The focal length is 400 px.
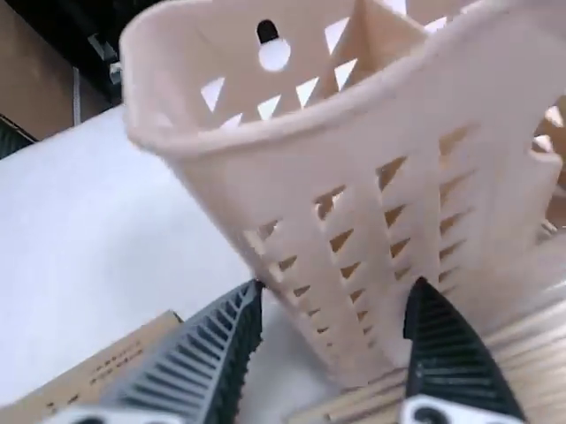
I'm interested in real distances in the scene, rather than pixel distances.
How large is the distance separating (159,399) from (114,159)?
27.5cm

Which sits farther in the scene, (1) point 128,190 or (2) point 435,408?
(1) point 128,190

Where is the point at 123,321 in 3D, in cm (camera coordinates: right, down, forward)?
(-9.7, 6.6, 24.4)

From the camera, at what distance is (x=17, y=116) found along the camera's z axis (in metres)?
0.850

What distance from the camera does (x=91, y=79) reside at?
4.158 ft

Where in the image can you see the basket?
[354, 159]

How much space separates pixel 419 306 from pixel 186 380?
0.066 meters

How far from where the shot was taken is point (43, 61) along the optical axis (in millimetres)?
1040

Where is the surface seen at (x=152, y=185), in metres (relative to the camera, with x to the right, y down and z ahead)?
(-0.096, -0.020, 0.296)

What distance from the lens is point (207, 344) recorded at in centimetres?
9.7

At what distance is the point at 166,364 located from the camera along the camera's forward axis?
0.090 meters

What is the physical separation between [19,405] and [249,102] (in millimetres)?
158

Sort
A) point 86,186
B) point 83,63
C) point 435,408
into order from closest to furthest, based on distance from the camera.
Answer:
point 435,408 → point 86,186 → point 83,63

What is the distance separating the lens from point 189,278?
0.812ft

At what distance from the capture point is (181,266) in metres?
0.253

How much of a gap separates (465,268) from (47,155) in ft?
1.116

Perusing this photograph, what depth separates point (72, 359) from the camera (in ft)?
0.783

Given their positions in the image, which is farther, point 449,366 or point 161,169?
point 161,169
